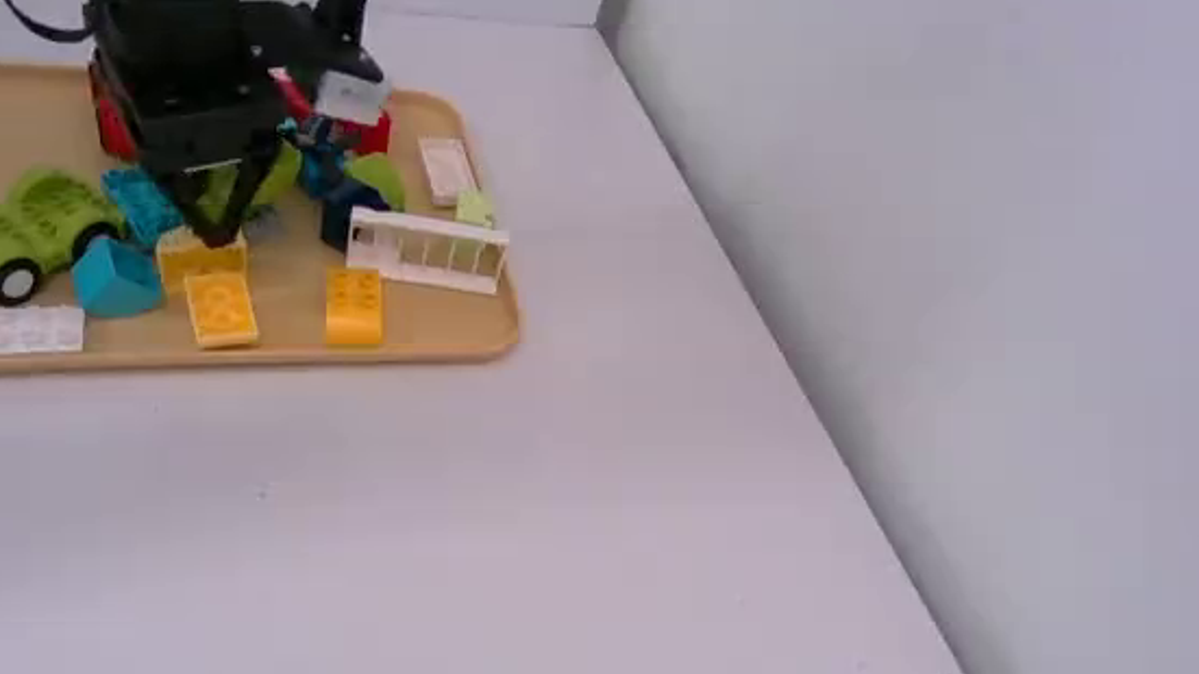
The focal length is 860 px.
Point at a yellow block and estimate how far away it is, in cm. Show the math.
Pixel: (351, 288)
Edges: (327, 306), (381, 306)
Apparent size = 381 - 327 = 54 px
Real size ~ 3.1 cm
Distance = focal length * real size / apparent size = 860 * 3.1 / 54 = 49.4 cm
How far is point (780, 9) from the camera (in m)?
0.602
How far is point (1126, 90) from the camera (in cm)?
38.5
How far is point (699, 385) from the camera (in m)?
0.544
